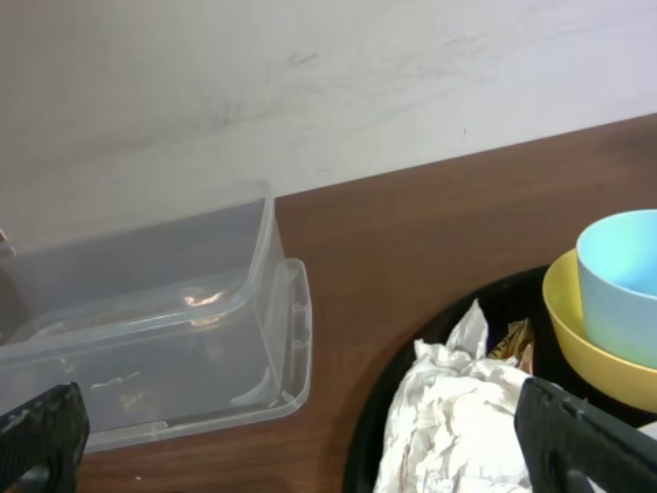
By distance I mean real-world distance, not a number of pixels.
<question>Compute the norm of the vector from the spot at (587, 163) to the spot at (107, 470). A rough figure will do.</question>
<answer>Roughly 55cm in a straight line.</answer>
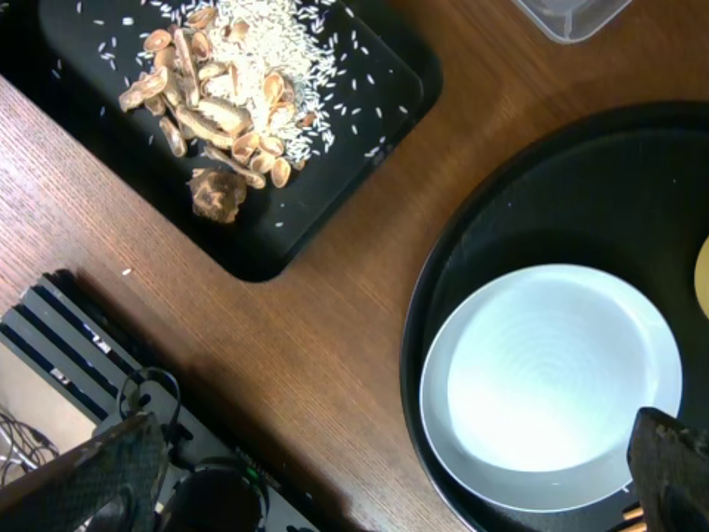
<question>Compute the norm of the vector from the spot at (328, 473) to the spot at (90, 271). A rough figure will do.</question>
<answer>Roughly 23cm in a straight line.</answer>
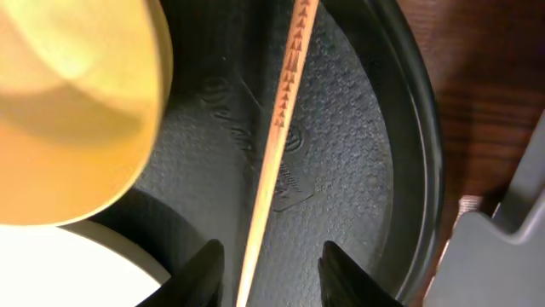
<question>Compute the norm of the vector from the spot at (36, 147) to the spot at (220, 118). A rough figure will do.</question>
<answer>Roughly 8cm in a straight line.</answer>
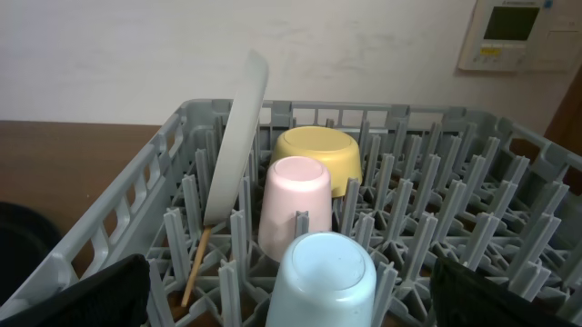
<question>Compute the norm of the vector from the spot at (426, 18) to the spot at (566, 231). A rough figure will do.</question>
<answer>Roughly 40cm in a straight line.</answer>
